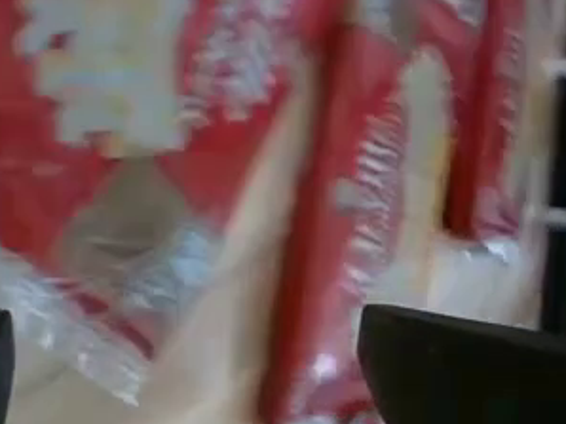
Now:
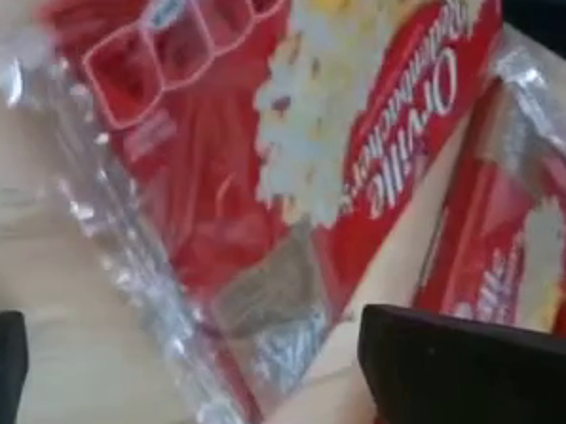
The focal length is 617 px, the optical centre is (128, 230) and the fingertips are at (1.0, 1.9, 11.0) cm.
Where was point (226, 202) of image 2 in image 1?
[26, 158]
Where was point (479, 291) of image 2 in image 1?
[359, 163]
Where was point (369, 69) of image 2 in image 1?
out of view
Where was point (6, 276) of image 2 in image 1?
out of view
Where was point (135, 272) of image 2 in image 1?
out of view
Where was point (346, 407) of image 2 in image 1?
[243, 305]
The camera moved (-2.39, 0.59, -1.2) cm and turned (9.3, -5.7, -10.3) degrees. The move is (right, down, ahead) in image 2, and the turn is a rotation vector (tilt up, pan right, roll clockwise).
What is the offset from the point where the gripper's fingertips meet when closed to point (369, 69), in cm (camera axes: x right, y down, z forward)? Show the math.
Same point in image 1: out of view, so can't triangulate
Depth ≈ 14.6 cm
Right of the camera = (x − centre x) × depth / focal length = (369 − 128) × 14.6 / 617 = 5.7 cm
Down from the camera = (y − centre y) × depth / focal length = (69 − 230) × 14.6 / 617 = -3.8 cm
From the fingertips = (right, down, depth) − fingertips = (5.7, -3.8, 14.6) − (1.0, 1.9, 11.0) = (4.7, -5.7, 3.6) cm
Between the fingers? no
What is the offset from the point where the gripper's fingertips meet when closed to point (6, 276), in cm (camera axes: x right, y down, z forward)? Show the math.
Same point in image 1: out of view, so can't triangulate
Depth ≈ 10.7 cm
Right of the camera = (x − centre x) × depth / focal length = (6 − 128) × 10.7 / 617 = -2.1 cm
Down from the camera = (y − centre y) × depth / focal length = (276 − 230) × 10.7 / 617 = 0.8 cm
From the fingertips = (right, down, depth) − fingertips = (-2.1, 0.8, 10.7) − (1.0, 1.9, 11.0) = (-3.1, -1.1, -0.3) cm
Between the fingers? maybe
